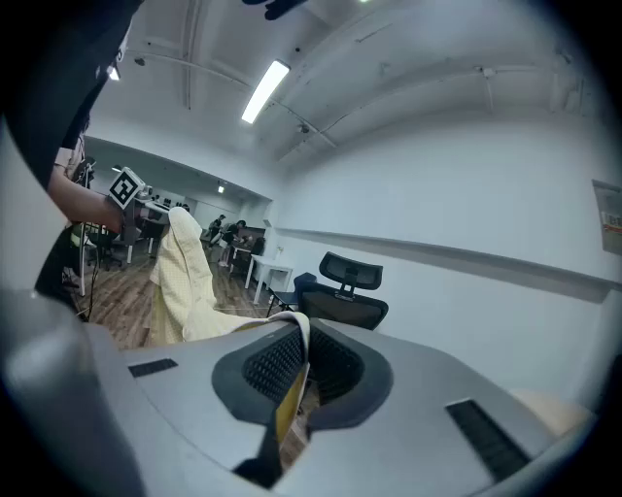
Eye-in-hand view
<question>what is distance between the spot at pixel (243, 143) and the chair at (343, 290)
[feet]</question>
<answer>Somewhere around 12 ft.</answer>
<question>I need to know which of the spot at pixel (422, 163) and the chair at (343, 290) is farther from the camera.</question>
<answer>My answer is the spot at pixel (422, 163).</answer>
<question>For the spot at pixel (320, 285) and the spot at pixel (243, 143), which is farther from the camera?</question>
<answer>The spot at pixel (243, 143) is farther.</answer>
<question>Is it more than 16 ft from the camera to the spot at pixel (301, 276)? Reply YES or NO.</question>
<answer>NO</answer>
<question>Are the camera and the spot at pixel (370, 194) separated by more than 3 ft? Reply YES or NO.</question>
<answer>YES</answer>
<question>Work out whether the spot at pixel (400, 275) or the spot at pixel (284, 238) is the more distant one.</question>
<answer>The spot at pixel (284, 238).</answer>
